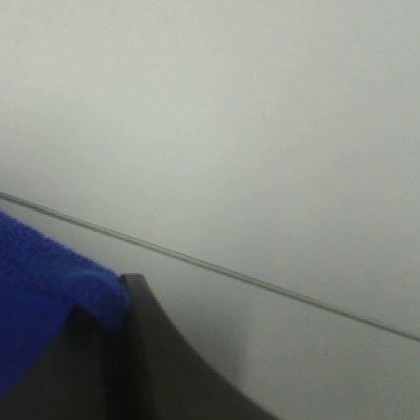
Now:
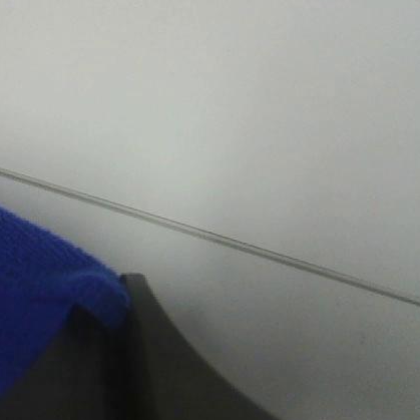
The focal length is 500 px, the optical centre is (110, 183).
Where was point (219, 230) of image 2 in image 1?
[220, 255]
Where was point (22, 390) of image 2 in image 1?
on the gripper
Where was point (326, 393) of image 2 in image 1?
[302, 386]
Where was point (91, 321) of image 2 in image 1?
on the gripper
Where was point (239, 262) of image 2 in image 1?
[235, 282]
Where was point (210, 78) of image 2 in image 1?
[214, 130]
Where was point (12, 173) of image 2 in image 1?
[53, 206]
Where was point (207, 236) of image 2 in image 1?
[211, 260]
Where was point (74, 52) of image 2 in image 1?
[103, 105]
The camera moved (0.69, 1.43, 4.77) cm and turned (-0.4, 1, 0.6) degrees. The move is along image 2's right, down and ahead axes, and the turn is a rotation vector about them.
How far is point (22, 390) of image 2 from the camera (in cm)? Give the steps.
In image 1: it moves with the camera, so can't triangulate
Depth: about 7.2 cm
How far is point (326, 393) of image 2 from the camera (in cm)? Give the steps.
In image 1: (302, 386)
Lens distortion: small
With the camera's turn undone = (302, 386) rotated by (0.4, -1, -0.6) degrees = (294, 379)
Disparity in x = 294 - 326 = -32 px
Pixels from centre = 294 - 110 = 184 px
Depth = (focal length * move right - pixels from centre * move ahead) / disparity = (500 * 0.69 - 184 * 4.77) / (-32) = (345 - 877.68) / (-32) = -532.68 / (-32) = 16.6 cm
